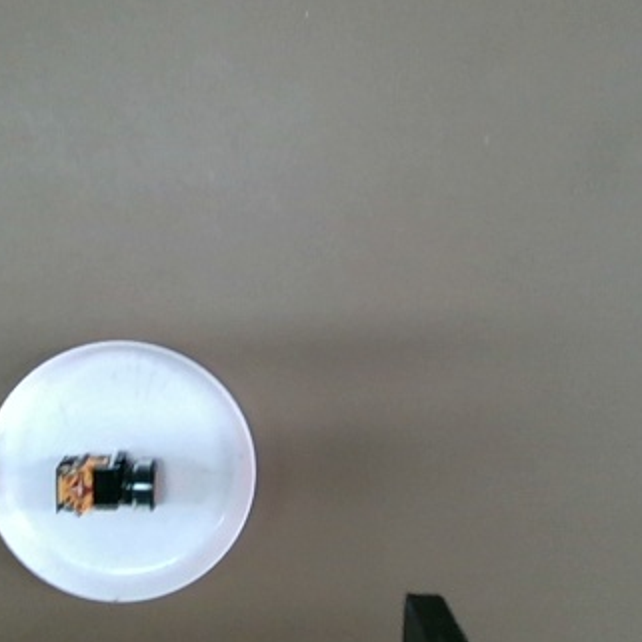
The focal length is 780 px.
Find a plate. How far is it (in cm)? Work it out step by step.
Pixel: (139, 399)
Edge pixels: (120, 341), (120, 601)
Apparent size = 601 − 341 = 260 px
Physical size ≈ 18.5 cm
Depth = focal length × physical size ÷ apparent size = 780 × 18.5 ÷ 260 = 55.5 cm
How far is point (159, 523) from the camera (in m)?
0.55
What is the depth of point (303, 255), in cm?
53.8
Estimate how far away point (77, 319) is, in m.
0.53
